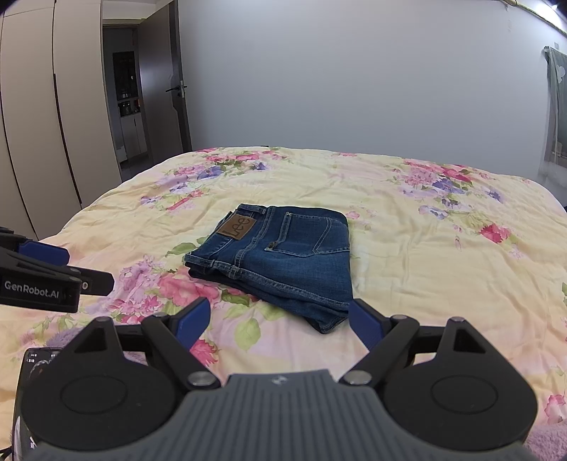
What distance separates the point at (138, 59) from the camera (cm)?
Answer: 207
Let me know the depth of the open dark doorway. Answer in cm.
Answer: 352
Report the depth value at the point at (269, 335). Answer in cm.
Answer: 32
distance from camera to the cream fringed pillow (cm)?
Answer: cream fringed pillow not found
